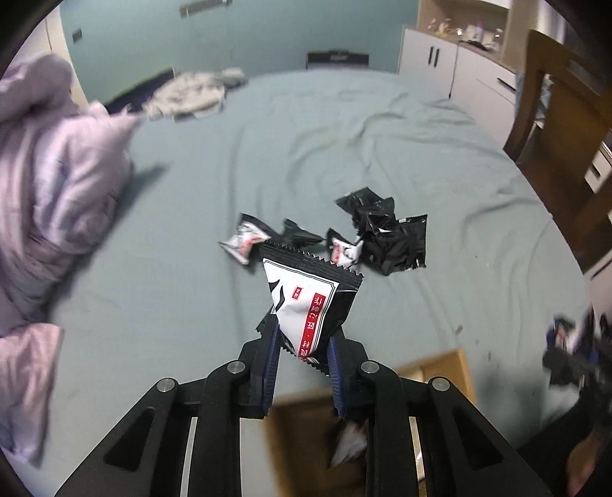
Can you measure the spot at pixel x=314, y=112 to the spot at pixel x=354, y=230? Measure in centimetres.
About 35.2 cm
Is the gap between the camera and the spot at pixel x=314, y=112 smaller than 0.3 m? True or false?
False
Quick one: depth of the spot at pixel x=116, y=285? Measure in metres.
About 0.275 m
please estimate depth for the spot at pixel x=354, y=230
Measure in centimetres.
About 31.0 cm
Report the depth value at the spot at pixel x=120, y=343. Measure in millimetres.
About 234 mm
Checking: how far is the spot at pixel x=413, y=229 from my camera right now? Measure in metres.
About 0.270 m
